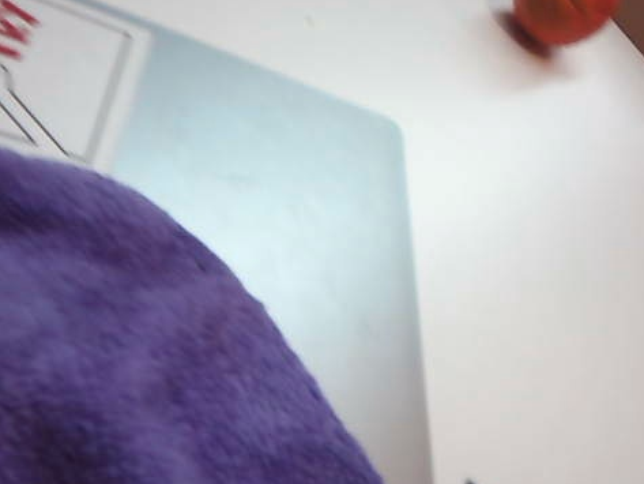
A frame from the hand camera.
Check if the spot at column 309, row 122 is closer to camera than the spot at column 618, row 254. (yes/no)

Yes.

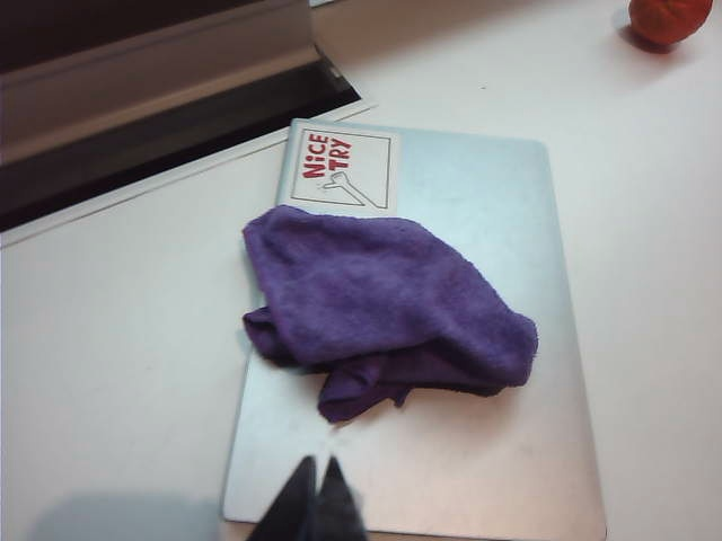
Check if the silver-grey laptop at column 474, row 203 is closer to camera than the purple rag at column 377, row 304. (yes/no)

No.

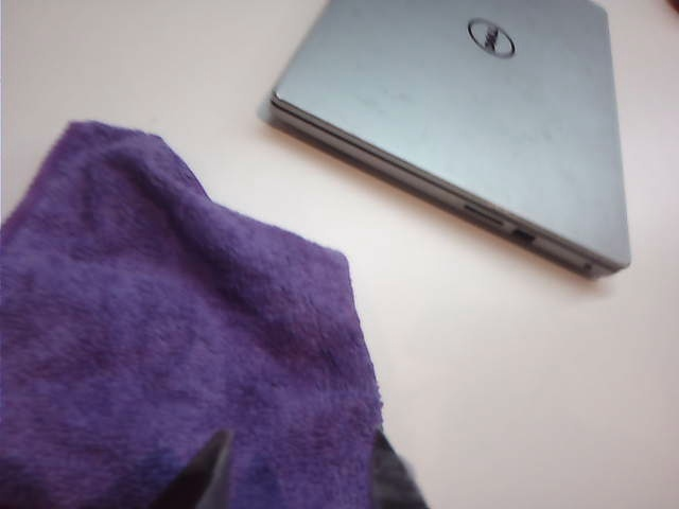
Check if the laptop at column 477, row 116 is closer to camera than the spot at column 44, row 469. (yes/no)

No.

